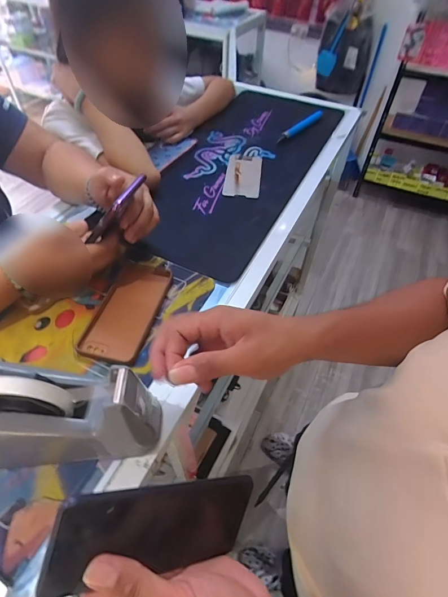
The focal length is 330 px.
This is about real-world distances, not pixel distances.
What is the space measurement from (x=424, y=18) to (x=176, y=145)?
6.056 feet

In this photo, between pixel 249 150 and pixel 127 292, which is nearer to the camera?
pixel 127 292

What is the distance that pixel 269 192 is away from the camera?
0.653m

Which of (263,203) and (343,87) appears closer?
(263,203)

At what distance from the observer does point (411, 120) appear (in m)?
2.012

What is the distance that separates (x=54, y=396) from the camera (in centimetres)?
28.3

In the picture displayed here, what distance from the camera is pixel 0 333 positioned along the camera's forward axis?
43.2 cm

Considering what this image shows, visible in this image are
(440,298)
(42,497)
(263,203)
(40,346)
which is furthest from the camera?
(263,203)

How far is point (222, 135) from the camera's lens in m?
0.761

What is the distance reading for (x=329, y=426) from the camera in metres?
0.380

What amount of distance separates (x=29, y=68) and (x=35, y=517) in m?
2.347

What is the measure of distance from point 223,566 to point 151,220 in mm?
383

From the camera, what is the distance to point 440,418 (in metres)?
0.217

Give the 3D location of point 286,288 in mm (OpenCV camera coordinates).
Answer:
(257, -40, 1361)

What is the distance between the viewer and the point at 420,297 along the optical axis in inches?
14.79

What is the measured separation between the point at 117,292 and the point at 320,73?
7.649ft

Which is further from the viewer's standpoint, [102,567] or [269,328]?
[269,328]

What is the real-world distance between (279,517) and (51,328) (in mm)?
1145

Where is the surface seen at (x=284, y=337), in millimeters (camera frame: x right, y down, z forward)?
(53, 34, 296)

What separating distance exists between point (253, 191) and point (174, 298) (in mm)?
291

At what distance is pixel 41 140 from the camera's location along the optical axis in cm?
59.1

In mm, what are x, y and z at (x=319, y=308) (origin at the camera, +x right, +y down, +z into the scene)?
(552, 57, 1935)

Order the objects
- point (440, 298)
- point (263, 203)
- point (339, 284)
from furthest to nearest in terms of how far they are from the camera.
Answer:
point (339, 284) > point (263, 203) > point (440, 298)
